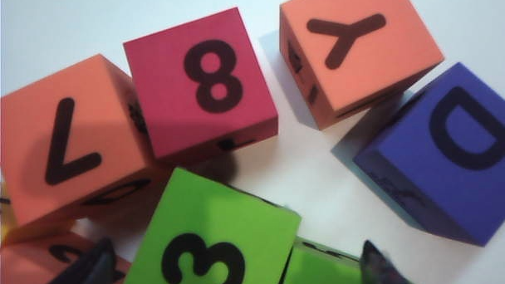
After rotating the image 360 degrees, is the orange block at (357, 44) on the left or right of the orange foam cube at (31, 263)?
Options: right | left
right
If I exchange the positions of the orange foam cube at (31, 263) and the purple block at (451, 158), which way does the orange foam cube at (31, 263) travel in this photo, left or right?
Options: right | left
right
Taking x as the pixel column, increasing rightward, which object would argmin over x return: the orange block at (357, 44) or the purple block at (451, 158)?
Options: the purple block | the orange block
the orange block
